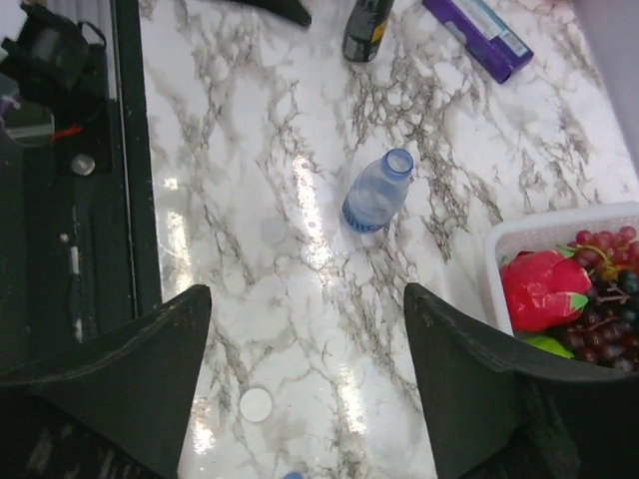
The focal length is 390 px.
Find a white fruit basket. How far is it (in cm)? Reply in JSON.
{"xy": [540, 232], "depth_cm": 45.7}
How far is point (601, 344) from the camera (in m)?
0.43
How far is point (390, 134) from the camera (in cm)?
57.2
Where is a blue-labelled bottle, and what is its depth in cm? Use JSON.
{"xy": [377, 192], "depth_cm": 41.6}
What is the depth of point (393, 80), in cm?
59.4
